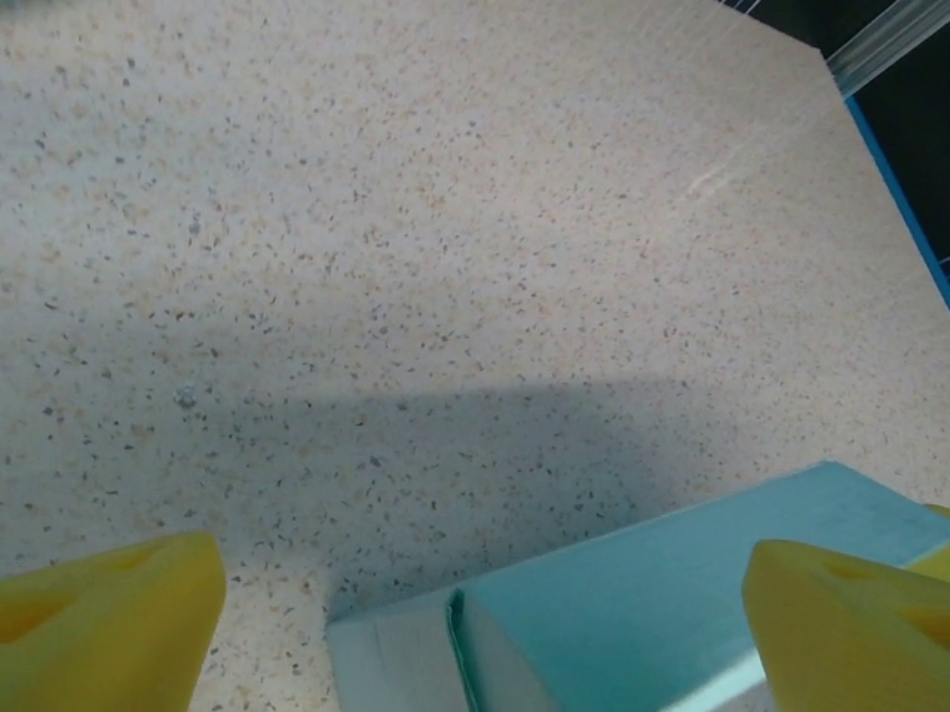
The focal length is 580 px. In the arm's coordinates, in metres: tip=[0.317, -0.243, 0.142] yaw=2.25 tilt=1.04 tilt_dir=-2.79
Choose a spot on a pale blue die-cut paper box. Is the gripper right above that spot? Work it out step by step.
Pale blue die-cut paper box: at (625, 619)
Going straight down, the gripper lands at: (297, 611)
Error right in the image ≈ 0.042 m
Error up in the image ≈ -0.005 m
Image right, in the arm's axes = (cos(yaw), sin(yaw)) = (cos(2.25), sin(2.25)) = (-0.628, 0.778)
Image up, in the arm's axes = (-sin(yaw), cos(yaw)) = (-0.778, -0.628)
Move = error right * image right + error up * image up = 0.042 * (-0.628, 0.778) + (-0.005) * (-0.778, -0.628) = (-0.022, 0.036) m
Target = tip + move = (0.317, -0.243) + (-0.022, 0.036) = (0.295, -0.207) m
Length of the move = sqrt((-0.022)^2 + 0.036^2) = 0.042 m
Lined up (within 0.02 m)? 0.042 >= 0.02, so no
